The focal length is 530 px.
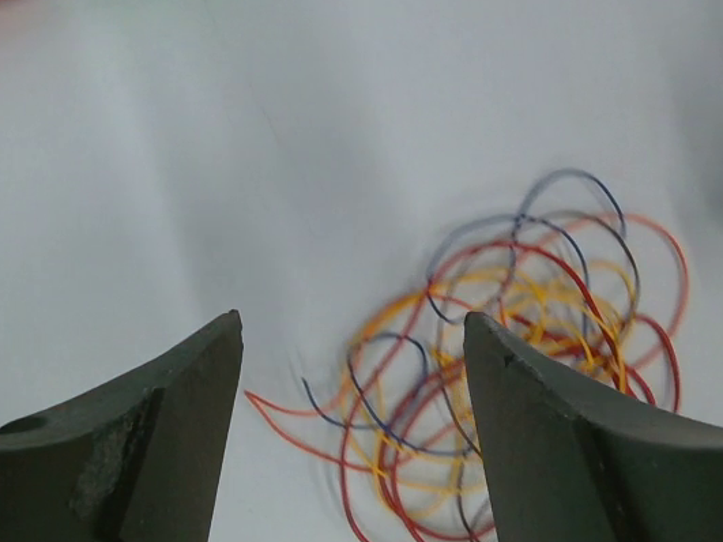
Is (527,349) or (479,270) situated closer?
(527,349)

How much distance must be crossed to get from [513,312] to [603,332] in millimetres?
51

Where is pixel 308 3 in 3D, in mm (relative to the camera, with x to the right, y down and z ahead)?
(-30, -151, 295)

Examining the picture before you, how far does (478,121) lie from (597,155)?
0.072 meters

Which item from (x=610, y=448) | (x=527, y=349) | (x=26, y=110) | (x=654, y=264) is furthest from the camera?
(x=654, y=264)

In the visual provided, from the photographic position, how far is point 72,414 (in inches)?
3.14

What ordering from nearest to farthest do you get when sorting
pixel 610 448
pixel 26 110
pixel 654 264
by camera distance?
1. pixel 610 448
2. pixel 26 110
3. pixel 654 264

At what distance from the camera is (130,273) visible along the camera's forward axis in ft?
0.964

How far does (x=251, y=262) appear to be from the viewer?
297mm

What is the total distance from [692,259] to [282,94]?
0.256 m

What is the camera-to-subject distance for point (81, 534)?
65 mm

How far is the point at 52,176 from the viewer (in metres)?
0.290

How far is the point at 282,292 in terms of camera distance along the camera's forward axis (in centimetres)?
29.9

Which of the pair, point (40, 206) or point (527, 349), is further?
point (40, 206)

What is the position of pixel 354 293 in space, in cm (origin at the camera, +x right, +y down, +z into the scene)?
(-0.4, 1.3, 30.1)

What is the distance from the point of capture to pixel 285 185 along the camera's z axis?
11.69 inches

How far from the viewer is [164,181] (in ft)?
0.962

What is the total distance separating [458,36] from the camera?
300 millimetres

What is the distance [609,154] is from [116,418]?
0.998 ft

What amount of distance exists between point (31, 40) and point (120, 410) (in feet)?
0.960

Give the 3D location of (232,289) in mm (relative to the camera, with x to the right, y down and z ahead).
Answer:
(-72, 10, 297)

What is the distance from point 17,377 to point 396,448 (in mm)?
215

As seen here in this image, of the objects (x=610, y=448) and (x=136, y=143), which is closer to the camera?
(x=610, y=448)
